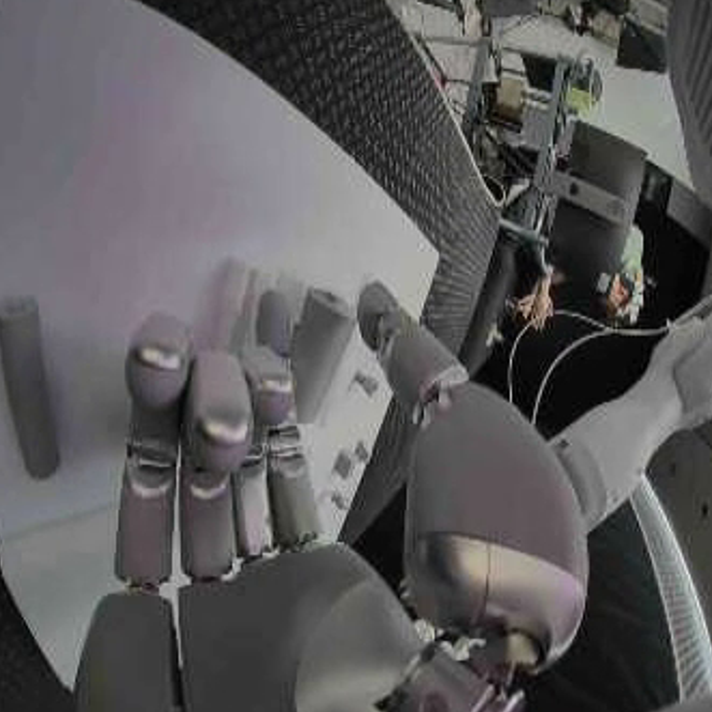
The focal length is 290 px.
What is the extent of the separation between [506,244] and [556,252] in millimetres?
262

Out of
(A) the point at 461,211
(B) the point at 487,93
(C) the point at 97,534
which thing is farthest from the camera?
(B) the point at 487,93

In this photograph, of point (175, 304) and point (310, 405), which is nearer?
point (175, 304)

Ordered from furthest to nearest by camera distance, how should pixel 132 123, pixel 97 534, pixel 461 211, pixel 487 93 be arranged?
pixel 487 93, pixel 461 211, pixel 97 534, pixel 132 123

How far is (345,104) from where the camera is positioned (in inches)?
5.90

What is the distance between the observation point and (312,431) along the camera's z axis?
0.24 meters

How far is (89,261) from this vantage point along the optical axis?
72 mm

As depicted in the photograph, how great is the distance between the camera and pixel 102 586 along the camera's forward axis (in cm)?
10.5

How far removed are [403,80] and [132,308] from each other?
219 millimetres

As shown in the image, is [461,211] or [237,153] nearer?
[237,153]

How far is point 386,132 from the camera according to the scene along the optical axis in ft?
0.63

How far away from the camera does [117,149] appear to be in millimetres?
68

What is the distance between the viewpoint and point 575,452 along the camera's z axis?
316mm

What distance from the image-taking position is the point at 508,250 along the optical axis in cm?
128.9

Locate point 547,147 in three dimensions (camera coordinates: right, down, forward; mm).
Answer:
(750, -648, 897)

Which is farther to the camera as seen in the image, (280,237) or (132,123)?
(280,237)

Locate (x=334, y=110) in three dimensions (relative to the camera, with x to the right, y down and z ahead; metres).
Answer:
(-0.010, -0.113, 0.146)

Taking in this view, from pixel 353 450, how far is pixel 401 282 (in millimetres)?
161

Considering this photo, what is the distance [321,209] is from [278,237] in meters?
0.03

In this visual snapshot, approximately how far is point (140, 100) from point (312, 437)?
0.739 feet

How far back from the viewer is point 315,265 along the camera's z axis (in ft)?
0.57

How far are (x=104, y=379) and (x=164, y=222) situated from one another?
57mm

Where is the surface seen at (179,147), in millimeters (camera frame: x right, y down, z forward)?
(-64, -65, 87)
